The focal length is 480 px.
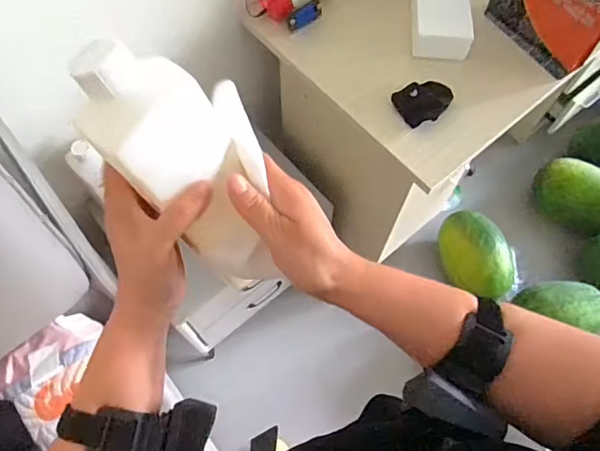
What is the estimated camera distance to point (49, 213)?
864mm

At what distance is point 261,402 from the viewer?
4.730 ft

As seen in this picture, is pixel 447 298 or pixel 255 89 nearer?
pixel 447 298

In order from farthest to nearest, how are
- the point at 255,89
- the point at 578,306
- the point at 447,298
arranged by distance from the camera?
the point at 578,306 → the point at 255,89 → the point at 447,298

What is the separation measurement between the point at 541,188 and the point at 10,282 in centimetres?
174.9

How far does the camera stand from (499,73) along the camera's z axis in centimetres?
108.1

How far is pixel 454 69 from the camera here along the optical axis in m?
1.127

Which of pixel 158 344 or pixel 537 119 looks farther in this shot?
pixel 537 119

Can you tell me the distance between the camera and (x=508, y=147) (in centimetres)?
188.0

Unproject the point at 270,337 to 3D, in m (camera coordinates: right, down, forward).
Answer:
(-0.088, 0.340, 1.438)

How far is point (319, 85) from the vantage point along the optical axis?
1201 millimetres

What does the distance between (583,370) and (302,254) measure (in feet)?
0.710

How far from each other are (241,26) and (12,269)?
86.3 centimetres

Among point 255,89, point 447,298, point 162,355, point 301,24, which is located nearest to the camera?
point 447,298

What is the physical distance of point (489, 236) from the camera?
143.2 centimetres

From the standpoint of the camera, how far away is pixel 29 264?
128.9cm

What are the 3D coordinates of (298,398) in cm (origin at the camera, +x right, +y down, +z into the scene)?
(-0.3, 52.1, 143.6)

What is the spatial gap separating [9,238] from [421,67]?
113.2cm

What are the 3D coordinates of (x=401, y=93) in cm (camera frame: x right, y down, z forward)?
(20.3, -26.4, 95.4)

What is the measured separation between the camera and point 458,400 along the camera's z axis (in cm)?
34.1

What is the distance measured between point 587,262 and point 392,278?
5.227 ft

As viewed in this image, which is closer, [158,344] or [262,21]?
[158,344]

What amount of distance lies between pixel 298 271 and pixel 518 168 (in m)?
1.769
